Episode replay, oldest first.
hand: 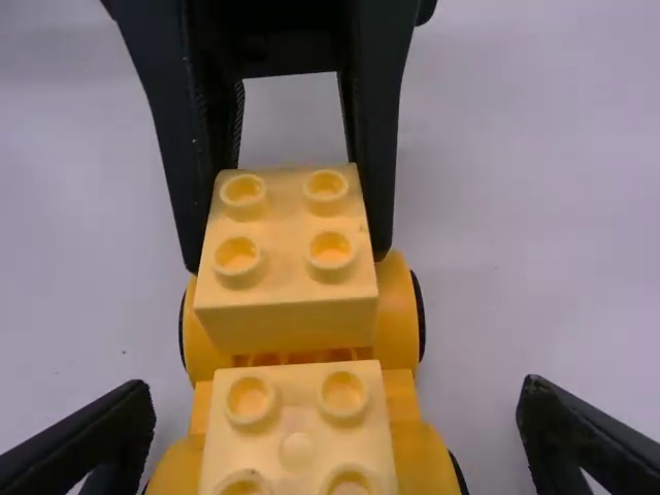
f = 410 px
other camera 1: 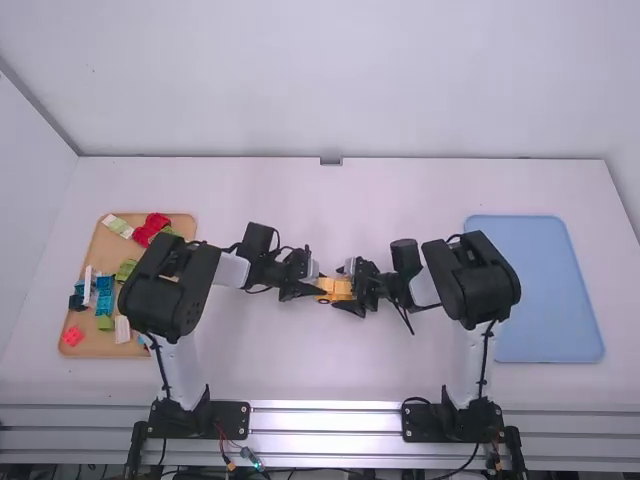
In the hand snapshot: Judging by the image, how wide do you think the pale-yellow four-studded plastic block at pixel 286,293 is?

3.3 centimeters

